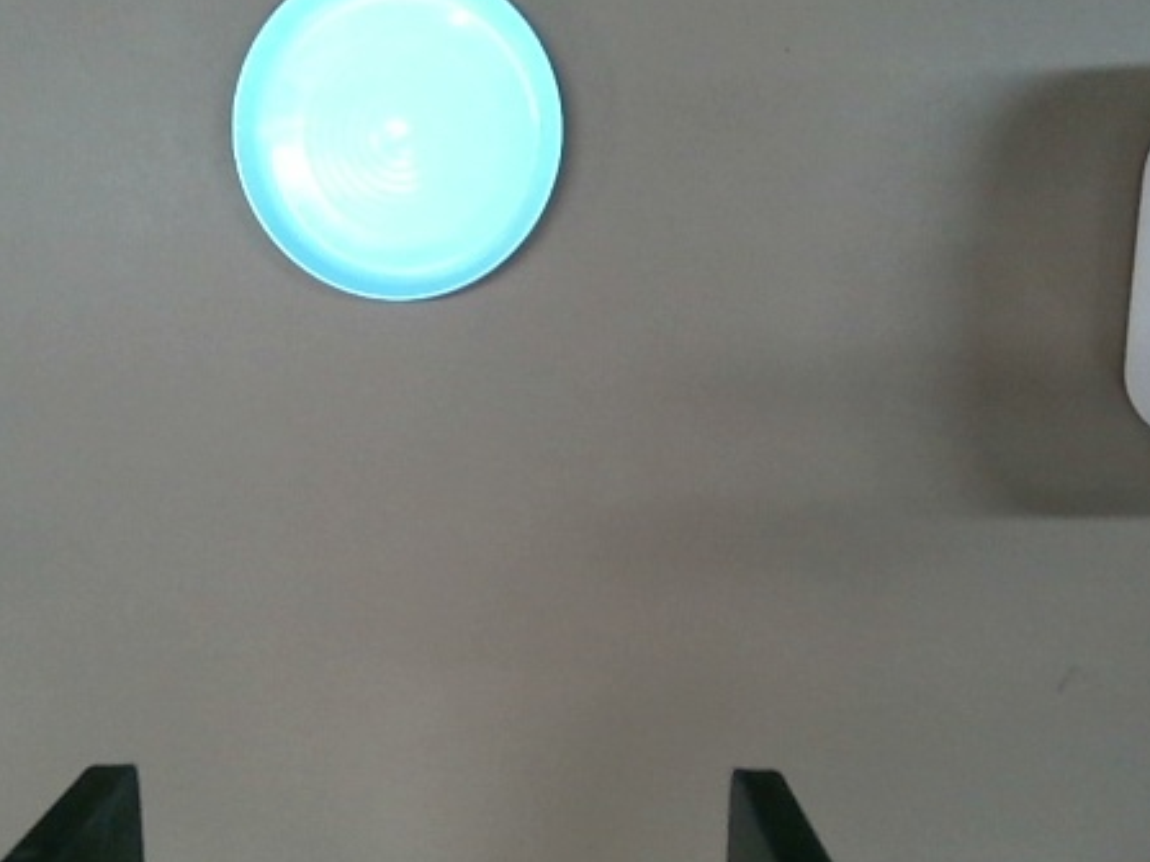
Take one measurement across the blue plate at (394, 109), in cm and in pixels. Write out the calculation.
True size ~ 18.4 cm
Opposite edges: (235, 128), (562, 128)
Size in pixels = 562 - 235 = 327 px
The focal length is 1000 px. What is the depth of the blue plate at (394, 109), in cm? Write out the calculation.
Distance from the camera = focal length * true size / size in pixels = 1000 * 18.4 / 327 = 56.3 cm
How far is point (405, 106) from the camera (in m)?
0.561
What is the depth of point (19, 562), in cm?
63.0
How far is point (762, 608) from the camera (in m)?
0.617
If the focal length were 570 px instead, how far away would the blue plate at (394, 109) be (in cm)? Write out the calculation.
Distance from the camera = focal length * true size / size in pixels = 570 * 18.4 / 327 = 32.1 cm
